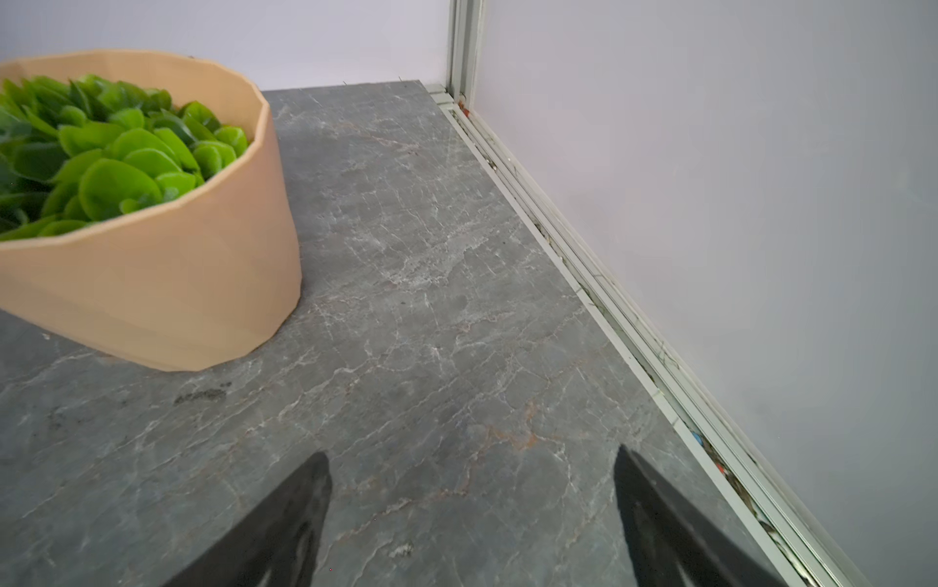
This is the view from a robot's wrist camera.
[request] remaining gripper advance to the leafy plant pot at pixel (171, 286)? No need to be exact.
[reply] 6 cm
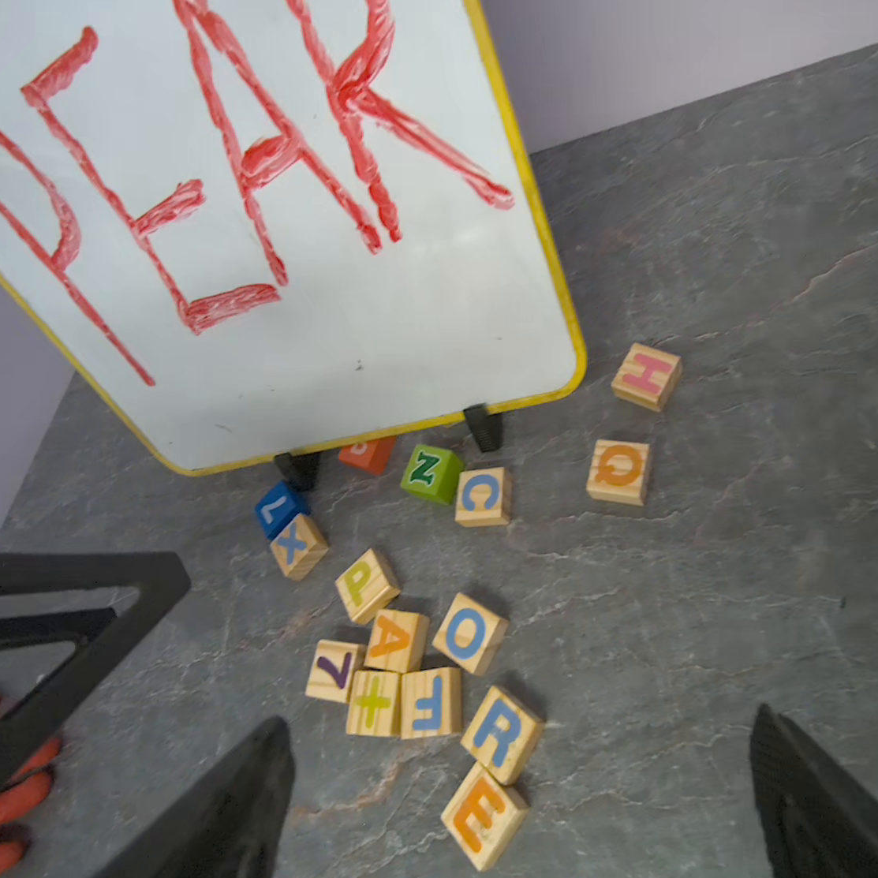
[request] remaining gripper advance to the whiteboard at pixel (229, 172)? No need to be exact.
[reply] 23 cm
